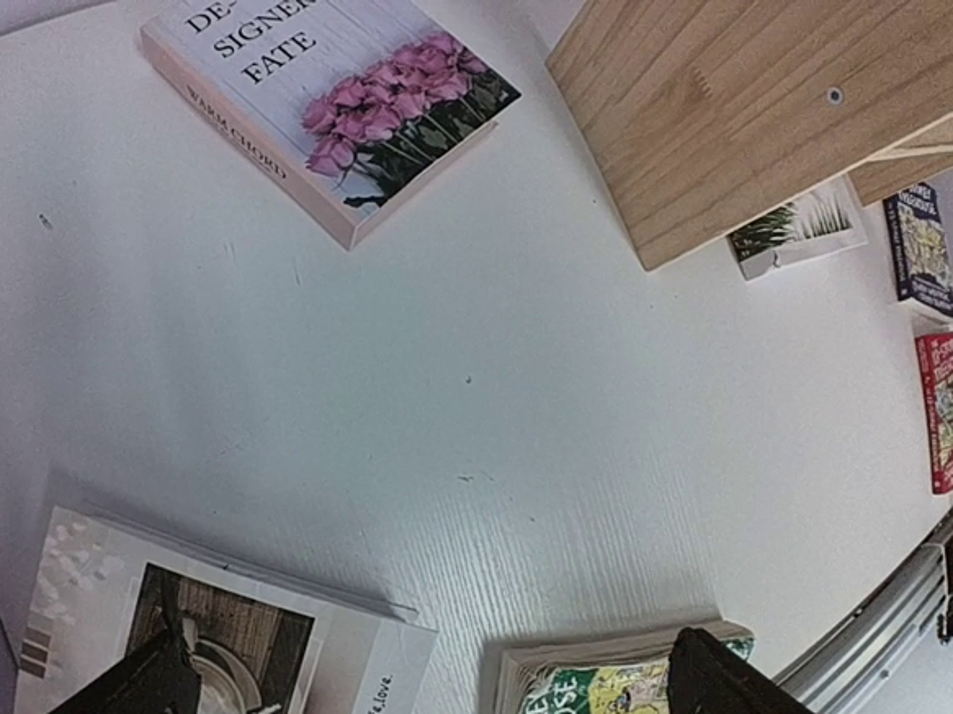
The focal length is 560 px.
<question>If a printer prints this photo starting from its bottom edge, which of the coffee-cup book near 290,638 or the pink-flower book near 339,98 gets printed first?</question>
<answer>the coffee-cup book</answer>
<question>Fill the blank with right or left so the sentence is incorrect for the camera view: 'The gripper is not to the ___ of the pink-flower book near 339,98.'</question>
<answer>right</answer>
